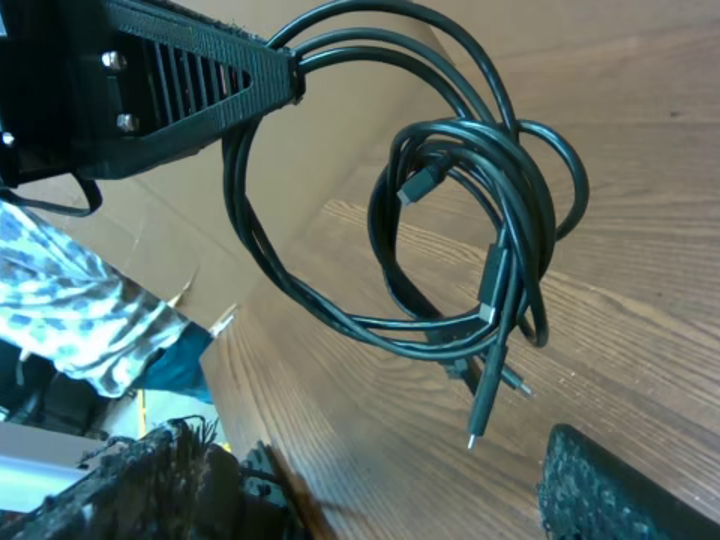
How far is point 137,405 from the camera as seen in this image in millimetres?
3066

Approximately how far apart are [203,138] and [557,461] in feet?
0.51

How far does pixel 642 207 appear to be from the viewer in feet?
1.53

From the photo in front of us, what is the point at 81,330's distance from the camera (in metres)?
1.05

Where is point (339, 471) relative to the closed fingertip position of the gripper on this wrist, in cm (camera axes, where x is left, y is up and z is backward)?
(2.5, -18.6, -43.8)

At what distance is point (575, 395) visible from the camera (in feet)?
1.31

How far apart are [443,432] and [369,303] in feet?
0.83

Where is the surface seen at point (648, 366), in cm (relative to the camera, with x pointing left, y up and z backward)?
(-22.7, -7.6, -37.3)

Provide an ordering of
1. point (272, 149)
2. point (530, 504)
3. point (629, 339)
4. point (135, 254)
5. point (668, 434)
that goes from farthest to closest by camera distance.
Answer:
point (272, 149) > point (135, 254) > point (629, 339) > point (530, 504) > point (668, 434)

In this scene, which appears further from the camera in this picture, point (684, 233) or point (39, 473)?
point (684, 233)

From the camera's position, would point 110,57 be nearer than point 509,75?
Yes

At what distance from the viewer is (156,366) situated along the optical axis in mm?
1091

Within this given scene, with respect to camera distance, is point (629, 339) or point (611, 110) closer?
point (629, 339)

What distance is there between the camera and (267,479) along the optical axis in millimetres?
571

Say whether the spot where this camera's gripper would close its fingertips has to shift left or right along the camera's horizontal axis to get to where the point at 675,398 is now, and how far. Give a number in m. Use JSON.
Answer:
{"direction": "right", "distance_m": 0.228}

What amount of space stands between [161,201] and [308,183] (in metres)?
0.28

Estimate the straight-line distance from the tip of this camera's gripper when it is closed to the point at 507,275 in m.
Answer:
0.10

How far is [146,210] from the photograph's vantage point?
88.6cm

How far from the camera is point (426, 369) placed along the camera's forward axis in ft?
1.76

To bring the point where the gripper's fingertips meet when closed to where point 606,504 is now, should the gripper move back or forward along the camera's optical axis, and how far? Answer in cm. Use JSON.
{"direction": "back", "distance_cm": 2.6}

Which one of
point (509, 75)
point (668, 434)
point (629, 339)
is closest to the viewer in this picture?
point (668, 434)

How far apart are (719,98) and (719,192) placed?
0.435ft

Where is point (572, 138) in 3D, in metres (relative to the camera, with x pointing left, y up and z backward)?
(-0.270, 0.166, -0.605)

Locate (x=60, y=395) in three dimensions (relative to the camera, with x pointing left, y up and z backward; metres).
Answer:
(1.897, -0.796, -3.155)

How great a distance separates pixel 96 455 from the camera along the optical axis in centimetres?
41.2

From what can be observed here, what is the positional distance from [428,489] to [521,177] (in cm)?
36.4

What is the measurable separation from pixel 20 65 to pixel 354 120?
0.90 metres
